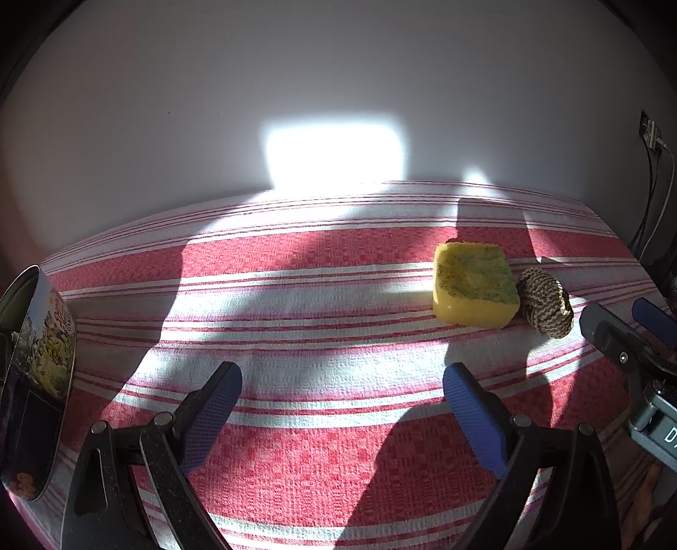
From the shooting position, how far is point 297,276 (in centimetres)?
19.4

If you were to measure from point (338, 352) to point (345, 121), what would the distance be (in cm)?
26.0

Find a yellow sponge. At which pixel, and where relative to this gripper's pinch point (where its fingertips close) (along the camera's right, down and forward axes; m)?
[474,288], offset (0.082, -0.037, 0.013)

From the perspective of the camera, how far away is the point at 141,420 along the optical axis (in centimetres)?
11.2

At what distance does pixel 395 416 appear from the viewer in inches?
4.78

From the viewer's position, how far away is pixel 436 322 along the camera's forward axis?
16.0 cm

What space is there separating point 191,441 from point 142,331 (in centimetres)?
14.6

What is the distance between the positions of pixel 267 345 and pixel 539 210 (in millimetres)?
379

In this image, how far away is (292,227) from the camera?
24.2cm

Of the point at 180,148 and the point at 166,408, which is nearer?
the point at 166,408

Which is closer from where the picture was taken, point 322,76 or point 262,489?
point 262,489

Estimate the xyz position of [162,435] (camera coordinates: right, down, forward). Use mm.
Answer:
(-55, 44, 57)

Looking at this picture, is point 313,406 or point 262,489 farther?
point 313,406

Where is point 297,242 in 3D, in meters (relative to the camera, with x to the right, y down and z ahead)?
(-0.038, -0.043, 0.225)

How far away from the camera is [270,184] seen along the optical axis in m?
0.31

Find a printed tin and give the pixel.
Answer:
[40,372]

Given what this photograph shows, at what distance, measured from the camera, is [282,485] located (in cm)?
9.7

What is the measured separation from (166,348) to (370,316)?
14.5 centimetres

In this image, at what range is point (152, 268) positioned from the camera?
0.21m
